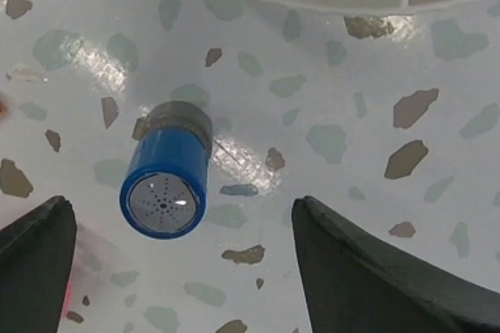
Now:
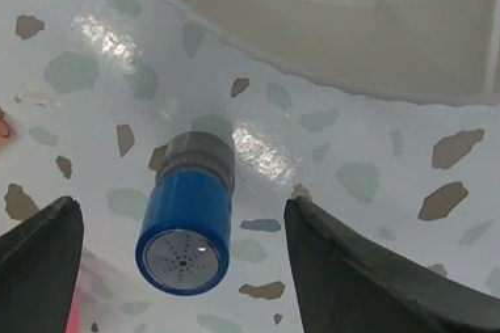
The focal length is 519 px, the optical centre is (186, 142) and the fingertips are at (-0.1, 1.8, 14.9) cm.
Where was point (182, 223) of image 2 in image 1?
[162, 167]
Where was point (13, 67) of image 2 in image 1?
[4, 46]
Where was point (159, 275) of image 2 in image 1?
[142, 220]
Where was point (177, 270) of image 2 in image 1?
[158, 213]
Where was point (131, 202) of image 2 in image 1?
[116, 171]
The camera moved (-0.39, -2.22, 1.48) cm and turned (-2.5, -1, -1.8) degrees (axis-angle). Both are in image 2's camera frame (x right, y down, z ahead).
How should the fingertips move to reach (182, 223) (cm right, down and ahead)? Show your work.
Same point in image 1: (162, 167)
Lens distortion: small
With the camera's turn undone = (162, 167) rotated by (2.5, 1, 1.8) degrees = (171, 144)
Disparity in y = 144 - 223 = -79 px
Pixels from centre = 144 - 142 = 2 px
Depth = (focal length × move down - pixels from centre × move ahead) / disparity = (519 × (-2.22) - 2 × 1.48) / (-79) = (-1152.18 - 2.96) / (-79) = -1155.14 / (-79) = 14.6 cm
Right of the camera = (x - centre x) × depth / focal length = (182 - 186) × 14.6 / 519 = -0.1 cm
Down from the camera = (y - centre y) × depth / focal length = (223 - 142) × 14.6 / 519 = 2.3 cm
From the fingertips = (right, down, depth) - fingertips = (-0.1, 2.3, 14.6) - (-0.1, 1.8, 14.9) = (0.0, 0.5, -0.3) cm
Between the fingers? yes
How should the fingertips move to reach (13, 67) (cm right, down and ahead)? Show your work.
Same point in image 1: (4, 46)
Lens distortion: small
With the camera's turn undone = (4, 46) rotated by (2.5, 1, 1.8) degrees = (16, 17)
Disparity in y = 17 - 67 = -50 px
Pixels from centre = 17 - 142 = -125 px
Depth = (focal length × move down - pixels from centre × move ahead) / disparity = (519 × (-2.22) - (-125) × 1.48) / (-50) = (-1152.18 - (-185)) / (-50) = -967.18 / (-50) = 19.3 cm
Right of the camera = (x - centre x) × depth / focal length = (13 - 186) × 19.3 / 519 = -6.4 cm
Down from the camera = (y - centre y) × depth / focal length = (67 - 142) × 19.3 / 519 = -2.8 cm
From the fingertips = (right, down, depth) - fingertips = (-6.4, -2.8, 19.3) - (-0.1, 1.8, 14.9) = (-6.3, -4.6, 4.4) cm
Between the fingers? no
